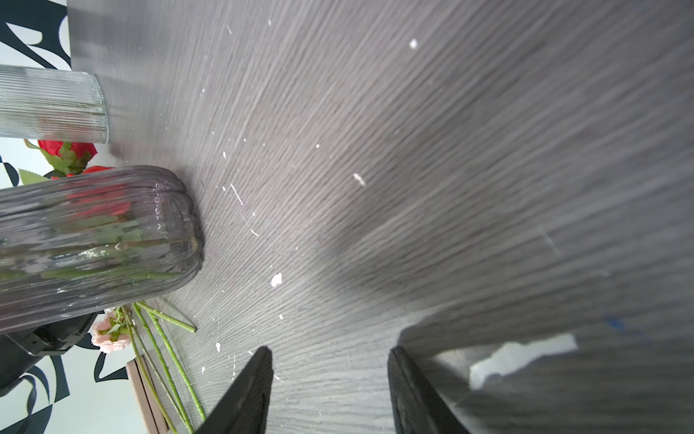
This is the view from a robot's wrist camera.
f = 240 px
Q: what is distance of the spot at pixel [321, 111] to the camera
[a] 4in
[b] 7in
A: a
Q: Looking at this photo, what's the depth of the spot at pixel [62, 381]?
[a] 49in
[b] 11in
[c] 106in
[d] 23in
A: d
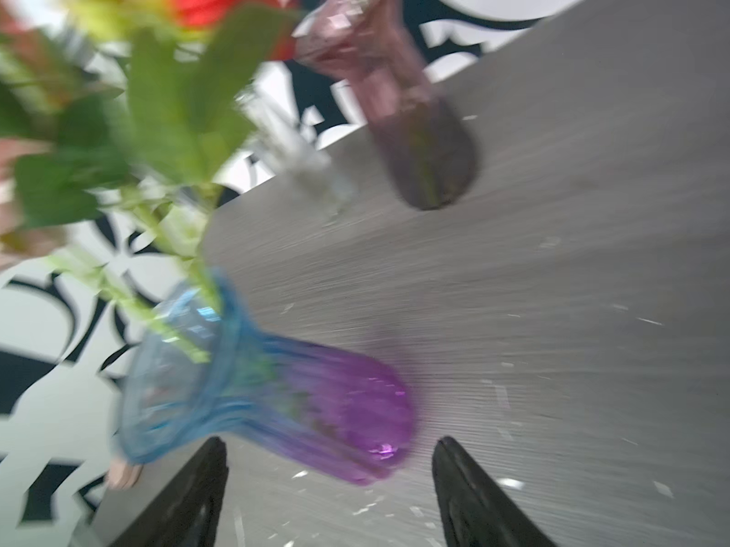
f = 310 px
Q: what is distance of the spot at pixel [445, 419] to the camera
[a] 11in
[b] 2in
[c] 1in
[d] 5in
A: a
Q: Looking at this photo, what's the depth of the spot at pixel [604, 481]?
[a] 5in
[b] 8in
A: b
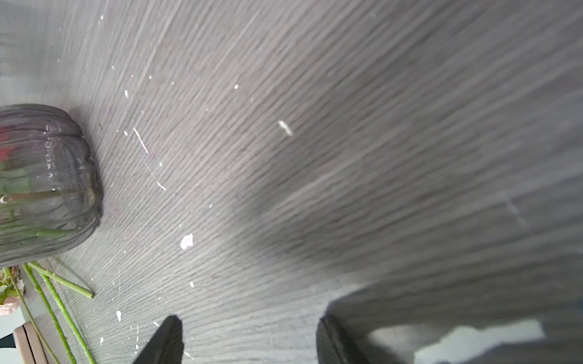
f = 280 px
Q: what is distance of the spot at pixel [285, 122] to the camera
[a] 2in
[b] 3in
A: b
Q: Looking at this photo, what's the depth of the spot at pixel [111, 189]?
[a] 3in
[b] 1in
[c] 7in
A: c
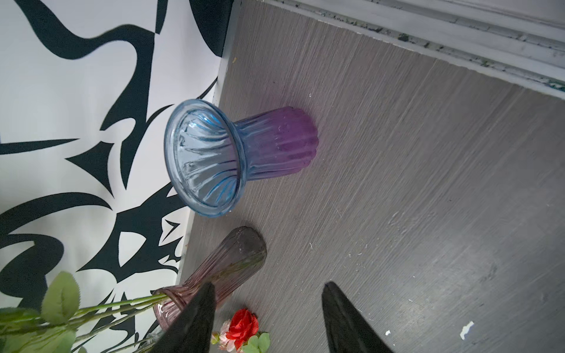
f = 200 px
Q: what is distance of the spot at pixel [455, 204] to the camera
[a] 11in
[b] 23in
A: a
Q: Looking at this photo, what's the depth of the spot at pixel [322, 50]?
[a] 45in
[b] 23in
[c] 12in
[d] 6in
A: c
